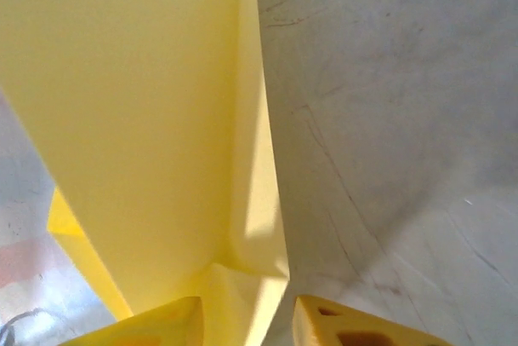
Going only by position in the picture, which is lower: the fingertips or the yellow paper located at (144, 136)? the fingertips
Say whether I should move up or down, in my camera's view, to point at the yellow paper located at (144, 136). up
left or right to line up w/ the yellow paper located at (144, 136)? left
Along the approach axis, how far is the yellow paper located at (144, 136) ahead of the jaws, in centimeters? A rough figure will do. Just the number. 2
